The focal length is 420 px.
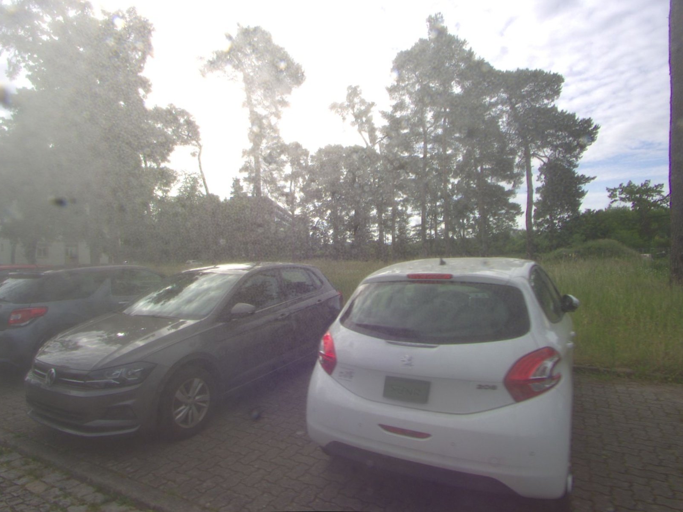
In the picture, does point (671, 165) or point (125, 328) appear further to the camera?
point (671, 165)

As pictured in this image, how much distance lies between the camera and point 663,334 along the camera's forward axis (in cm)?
560

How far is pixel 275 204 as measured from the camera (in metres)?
60.3

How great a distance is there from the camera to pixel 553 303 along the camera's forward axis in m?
3.28

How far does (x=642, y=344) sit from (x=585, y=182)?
4051 cm

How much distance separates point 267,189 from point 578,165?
3869 cm

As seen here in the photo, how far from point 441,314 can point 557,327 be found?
2.38ft

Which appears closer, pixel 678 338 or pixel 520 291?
pixel 520 291

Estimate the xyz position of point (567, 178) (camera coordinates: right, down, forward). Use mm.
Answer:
(21569, -7069, 41661)

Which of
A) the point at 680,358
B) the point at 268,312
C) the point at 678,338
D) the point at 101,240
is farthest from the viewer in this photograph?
the point at 101,240

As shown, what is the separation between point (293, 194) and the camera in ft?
184

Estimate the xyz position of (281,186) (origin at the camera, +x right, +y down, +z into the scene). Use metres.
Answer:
(-9.00, -9.86, 61.41)

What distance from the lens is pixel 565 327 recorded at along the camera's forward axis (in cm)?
309

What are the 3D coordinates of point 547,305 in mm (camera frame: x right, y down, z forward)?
(1326, 310, 2802)

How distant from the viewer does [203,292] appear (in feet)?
18.4

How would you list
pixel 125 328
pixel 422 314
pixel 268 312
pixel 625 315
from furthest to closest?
pixel 625 315, pixel 268 312, pixel 125 328, pixel 422 314

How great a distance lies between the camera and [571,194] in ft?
133

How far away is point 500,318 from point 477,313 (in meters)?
0.17

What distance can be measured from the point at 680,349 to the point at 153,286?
6.38 metres

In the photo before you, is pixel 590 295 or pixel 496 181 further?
pixel 496 181

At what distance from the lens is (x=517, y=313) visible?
2547 millimetres

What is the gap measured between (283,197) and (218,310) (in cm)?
5618

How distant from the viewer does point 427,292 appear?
2827 mm
